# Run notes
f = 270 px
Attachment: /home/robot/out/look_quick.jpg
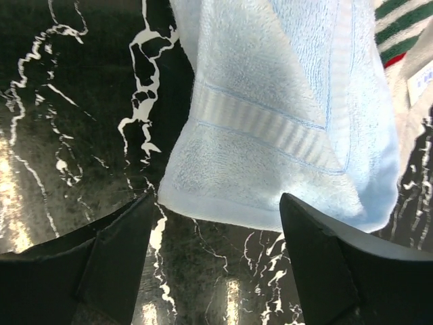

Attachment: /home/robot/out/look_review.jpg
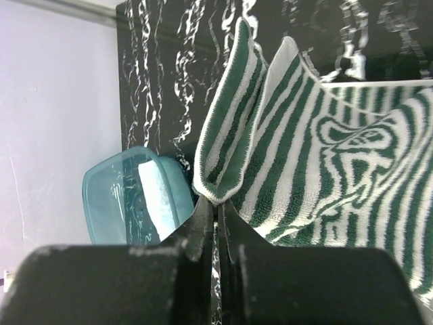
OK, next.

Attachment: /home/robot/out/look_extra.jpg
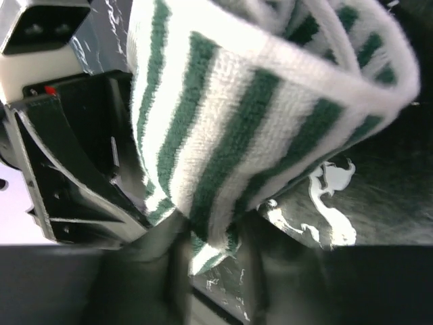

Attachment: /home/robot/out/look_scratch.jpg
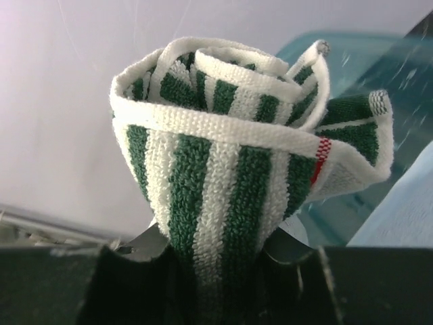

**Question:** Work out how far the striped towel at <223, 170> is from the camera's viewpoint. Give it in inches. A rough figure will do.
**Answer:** ~3 inches.

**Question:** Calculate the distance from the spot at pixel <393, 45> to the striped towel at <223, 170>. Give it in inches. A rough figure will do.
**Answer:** ~13 inches.

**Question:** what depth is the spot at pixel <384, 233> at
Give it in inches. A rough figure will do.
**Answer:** ~7 inches.

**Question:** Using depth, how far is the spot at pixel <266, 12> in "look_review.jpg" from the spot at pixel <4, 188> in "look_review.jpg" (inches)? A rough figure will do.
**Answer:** ~23 inches.

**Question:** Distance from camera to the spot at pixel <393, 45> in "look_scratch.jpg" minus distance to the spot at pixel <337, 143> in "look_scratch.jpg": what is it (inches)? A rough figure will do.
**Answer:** ~9 inches.

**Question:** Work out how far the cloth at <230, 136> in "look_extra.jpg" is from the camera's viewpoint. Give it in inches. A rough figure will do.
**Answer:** ~3 inches.

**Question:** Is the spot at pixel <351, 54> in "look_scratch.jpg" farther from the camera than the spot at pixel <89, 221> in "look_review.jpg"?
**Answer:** No.

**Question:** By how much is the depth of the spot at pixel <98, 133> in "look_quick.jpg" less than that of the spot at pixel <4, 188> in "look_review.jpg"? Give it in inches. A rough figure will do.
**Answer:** 14 inches.

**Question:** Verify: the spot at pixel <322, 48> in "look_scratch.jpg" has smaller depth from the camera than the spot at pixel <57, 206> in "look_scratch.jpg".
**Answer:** Yes.

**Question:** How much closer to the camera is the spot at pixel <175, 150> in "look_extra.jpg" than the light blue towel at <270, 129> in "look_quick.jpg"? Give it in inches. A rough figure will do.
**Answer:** 2 inches.

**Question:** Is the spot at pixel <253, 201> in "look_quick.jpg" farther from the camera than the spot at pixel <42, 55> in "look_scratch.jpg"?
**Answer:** No.

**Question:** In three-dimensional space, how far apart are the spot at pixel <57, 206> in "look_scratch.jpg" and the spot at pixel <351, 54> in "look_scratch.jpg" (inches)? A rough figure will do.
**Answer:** ~25 inches.

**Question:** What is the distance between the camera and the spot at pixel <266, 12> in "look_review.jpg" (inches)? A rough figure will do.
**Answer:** ~14 inches.

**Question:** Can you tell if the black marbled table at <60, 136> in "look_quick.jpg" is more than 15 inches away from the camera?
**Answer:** No.

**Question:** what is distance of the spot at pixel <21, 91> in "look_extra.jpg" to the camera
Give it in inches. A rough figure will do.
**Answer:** ~6 inches.

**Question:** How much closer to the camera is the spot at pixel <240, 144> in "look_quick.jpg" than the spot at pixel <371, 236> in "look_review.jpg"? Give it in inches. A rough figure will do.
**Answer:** 4 inches.

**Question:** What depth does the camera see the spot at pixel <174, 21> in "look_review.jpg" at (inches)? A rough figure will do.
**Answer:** ~19 inches.

